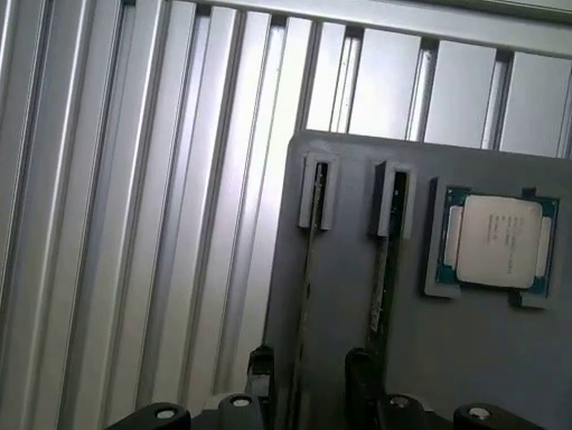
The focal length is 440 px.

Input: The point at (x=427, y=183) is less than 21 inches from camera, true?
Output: Yes
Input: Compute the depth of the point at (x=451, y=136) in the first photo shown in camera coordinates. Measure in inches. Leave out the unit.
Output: 9.1
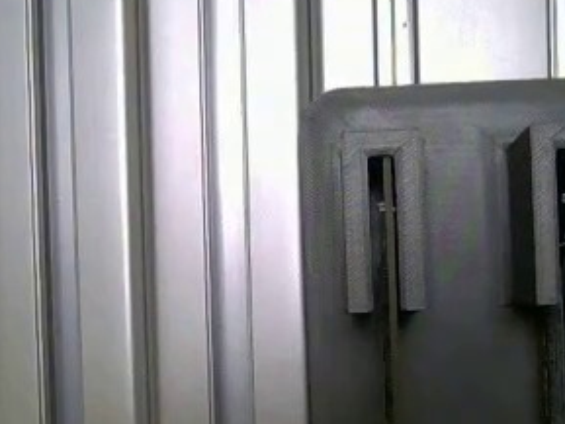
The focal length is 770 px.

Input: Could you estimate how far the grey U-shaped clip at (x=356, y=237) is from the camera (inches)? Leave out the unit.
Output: 6.0
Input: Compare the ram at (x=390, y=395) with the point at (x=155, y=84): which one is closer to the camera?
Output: ram at (x=390, y=395)
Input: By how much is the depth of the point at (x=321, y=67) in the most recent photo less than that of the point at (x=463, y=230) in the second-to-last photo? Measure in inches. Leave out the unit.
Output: 1.1
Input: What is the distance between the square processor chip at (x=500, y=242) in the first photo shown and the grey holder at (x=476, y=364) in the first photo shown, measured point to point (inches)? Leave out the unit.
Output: 2.5
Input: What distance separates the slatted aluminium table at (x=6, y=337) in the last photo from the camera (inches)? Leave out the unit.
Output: 7.1
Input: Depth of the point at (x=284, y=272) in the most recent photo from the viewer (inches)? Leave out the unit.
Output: 6.9
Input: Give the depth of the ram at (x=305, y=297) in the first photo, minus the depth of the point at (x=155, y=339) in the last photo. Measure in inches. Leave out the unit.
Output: 1.6
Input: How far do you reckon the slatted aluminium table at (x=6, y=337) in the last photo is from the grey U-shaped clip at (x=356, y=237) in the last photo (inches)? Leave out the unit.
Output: 3.4
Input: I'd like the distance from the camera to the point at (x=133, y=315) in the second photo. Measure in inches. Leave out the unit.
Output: 7.0
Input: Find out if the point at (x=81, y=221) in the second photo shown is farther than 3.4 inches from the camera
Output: Yes
